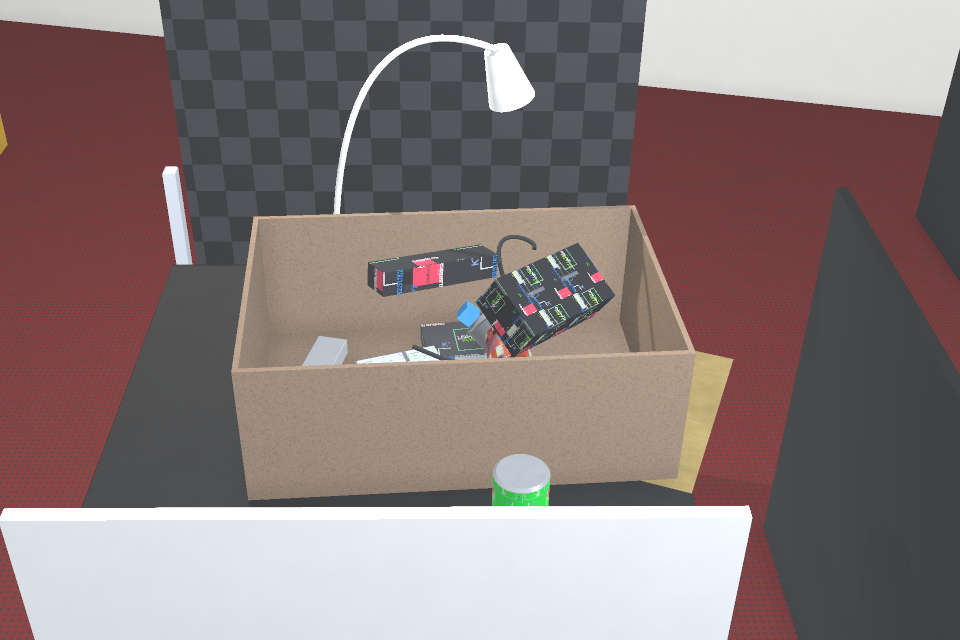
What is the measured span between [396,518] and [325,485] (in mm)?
284

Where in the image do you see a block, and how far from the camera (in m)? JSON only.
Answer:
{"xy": [468, 313], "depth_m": 1.813}

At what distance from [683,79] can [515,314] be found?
10.100ft

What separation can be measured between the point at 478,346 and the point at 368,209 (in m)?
0.557

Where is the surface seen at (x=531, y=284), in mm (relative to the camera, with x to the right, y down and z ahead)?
(72, -50, 1614)

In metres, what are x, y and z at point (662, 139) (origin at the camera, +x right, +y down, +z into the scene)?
(0.648, -0.641, 4.089)

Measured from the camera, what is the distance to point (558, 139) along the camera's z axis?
2193 millimetres

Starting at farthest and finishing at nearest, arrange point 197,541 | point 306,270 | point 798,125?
point 798,125, point 306,270, point 197,541

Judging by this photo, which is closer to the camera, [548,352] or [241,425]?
[241,425]

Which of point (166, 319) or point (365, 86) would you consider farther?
point (166, 319)

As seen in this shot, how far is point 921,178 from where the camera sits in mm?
3873

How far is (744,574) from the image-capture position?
2.390 metres

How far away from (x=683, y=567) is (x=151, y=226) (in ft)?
8.396

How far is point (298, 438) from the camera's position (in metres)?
1.527

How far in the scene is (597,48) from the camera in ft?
6.863

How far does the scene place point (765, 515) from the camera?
2.534m

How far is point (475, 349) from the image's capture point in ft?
5.979

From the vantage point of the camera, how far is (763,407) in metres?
2.847
